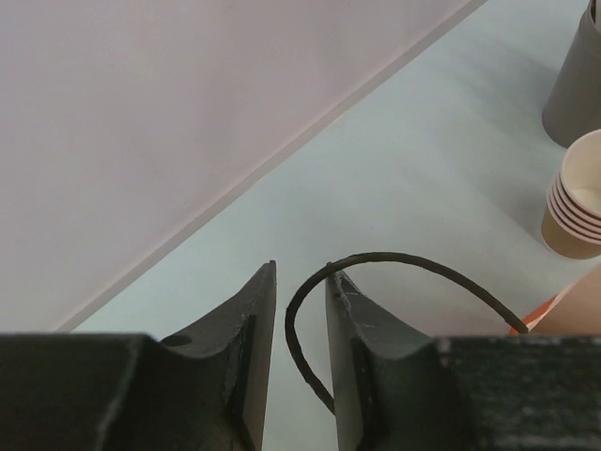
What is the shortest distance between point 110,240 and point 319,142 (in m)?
0.345

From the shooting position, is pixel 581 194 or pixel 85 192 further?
pixel 85 192

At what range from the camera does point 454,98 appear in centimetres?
52.7

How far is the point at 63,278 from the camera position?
536 mm

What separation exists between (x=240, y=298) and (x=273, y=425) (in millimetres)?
388

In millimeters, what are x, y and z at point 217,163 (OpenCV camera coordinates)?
(-129, -97, 549)

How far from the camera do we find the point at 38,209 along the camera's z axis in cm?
44.3

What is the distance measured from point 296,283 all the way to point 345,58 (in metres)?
0.337

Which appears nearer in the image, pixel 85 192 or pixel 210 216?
pixel 85 192

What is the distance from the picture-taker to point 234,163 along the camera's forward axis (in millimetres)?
567

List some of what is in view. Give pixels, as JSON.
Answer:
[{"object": "black cord handle", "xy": [390, 255]}]

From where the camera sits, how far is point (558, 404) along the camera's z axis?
0.030 metres

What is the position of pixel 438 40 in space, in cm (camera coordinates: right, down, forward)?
(21.4, -29.8, 57.9)

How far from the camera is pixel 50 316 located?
0.571 meters

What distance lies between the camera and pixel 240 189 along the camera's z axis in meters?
0.587

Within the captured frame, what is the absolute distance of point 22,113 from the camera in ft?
1.199

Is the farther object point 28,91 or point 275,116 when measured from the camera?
point 275,116

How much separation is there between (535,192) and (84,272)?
0.631 m
